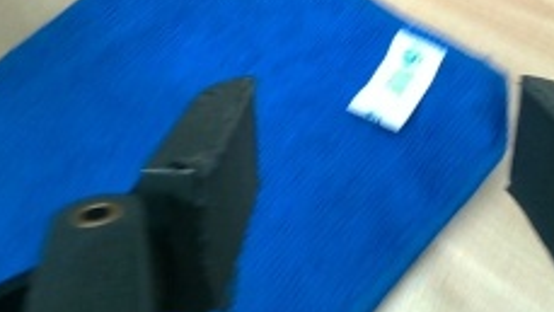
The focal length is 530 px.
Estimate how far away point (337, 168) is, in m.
0.172
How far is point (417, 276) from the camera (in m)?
0.158
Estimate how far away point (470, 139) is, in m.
0.170
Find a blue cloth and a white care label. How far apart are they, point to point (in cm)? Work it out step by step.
Blue cloth: at (221, 8), depth ~ 20.8 cm
White care label: at (388, 100), depth ~ 18.1 cm
Difference across the image ~ 7.3 cm
Depth difference = 20.8 - 18.1 = 2.7 cm
Distance = sqrt(difference across the image**2 + depth difference**2) = sqrt(7.3**2 + 2.7**2) = 7.8 cm
